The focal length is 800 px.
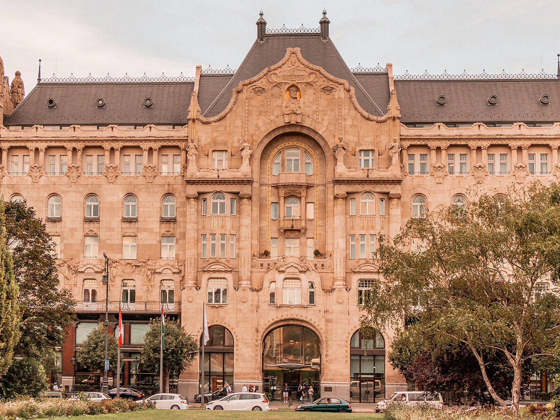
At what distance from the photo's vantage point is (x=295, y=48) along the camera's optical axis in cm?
7586

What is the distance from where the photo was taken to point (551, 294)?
3884 cm

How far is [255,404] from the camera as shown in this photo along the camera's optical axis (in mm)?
56131

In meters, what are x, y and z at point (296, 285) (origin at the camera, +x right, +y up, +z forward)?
(1.43, -6.74, 71.05)

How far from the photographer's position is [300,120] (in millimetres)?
73665

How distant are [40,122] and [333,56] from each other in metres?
29.7

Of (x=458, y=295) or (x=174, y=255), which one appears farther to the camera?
(x=174, y=255)

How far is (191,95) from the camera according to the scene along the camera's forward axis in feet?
261

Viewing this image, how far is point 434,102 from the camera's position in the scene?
260ft

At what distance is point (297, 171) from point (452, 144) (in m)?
15.0

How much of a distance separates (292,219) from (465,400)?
925 inches

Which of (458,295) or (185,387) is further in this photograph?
(185,387)

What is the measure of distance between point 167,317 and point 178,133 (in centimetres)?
1742

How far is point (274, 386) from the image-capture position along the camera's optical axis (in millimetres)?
70768

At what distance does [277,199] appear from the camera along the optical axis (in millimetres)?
74076

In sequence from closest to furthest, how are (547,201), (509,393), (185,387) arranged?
(547,201) → (509,393) → (185,387)

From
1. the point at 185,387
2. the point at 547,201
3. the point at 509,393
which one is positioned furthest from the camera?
the point at 185,387

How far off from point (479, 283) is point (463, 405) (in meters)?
11.1

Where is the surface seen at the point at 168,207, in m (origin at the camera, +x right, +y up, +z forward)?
(-10.57, 0.24, 76.13)

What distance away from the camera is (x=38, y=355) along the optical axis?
2018 inches

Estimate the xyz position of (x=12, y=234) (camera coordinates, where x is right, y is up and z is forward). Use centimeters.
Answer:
(-1730, -159, 5205)

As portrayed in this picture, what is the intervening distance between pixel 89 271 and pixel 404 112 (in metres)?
33.8
